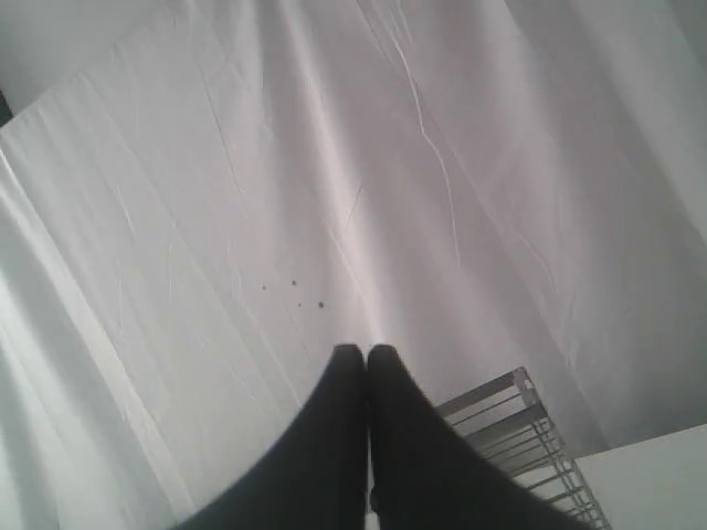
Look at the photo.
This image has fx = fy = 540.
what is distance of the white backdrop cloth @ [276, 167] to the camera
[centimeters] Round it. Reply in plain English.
From where the picture was taken, the white backdrop cloth @ [276, 167] is about 94 centimetres away.

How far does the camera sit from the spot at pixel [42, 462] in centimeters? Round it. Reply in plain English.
The spot at pixel [42, 462] is at a depth of 116 centimetres.

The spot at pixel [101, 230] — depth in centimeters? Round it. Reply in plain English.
Relative to the camera, the spot at pixel [101, 230] sits at a depth of 107 centimetres.

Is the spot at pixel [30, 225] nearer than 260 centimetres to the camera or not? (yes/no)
Yes

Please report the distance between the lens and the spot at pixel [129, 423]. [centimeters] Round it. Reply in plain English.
Relative to the camera, the spot at pixel [129, 423] sits at a depth of 109 centimetres.

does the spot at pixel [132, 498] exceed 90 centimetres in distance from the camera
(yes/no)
Yes

